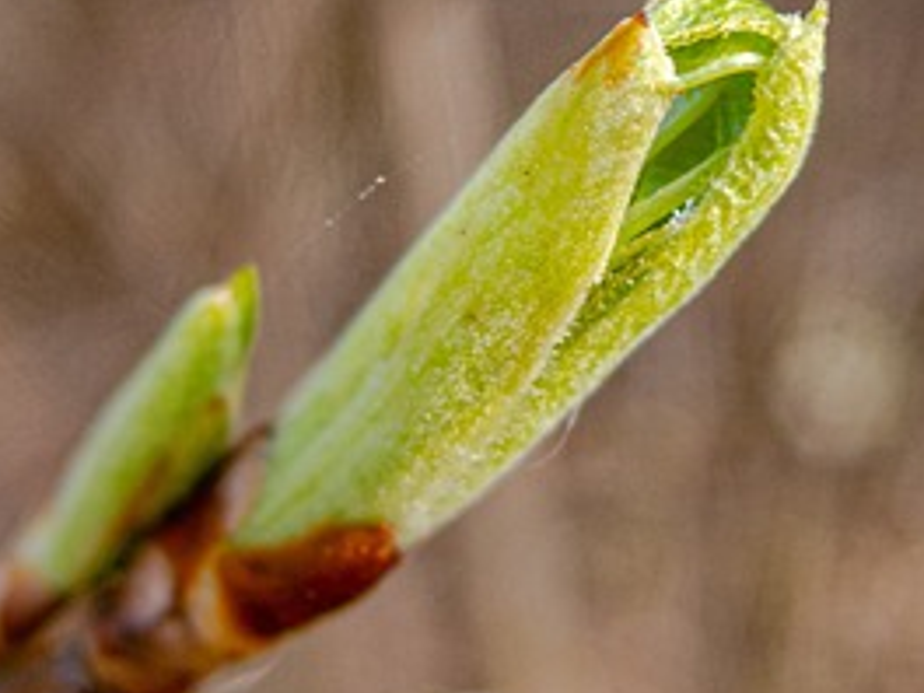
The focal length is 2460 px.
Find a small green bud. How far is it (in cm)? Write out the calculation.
Location: (547, 264)
Edges: (267, 544), (813, 12)
Size in pixels = √((813 − 267)² + (544 − 12)²) = 762 px
True size ≈ 2.4 cm
Distance = focal length × true size ÷ size in pixels = 2460 × 2.4 ÷ 762 = 7.7 cm
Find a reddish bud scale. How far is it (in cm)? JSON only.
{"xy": [302, 579], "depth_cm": 8.2}
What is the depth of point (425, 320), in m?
0.078
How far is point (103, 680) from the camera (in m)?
0.088
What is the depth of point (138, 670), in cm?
8.6
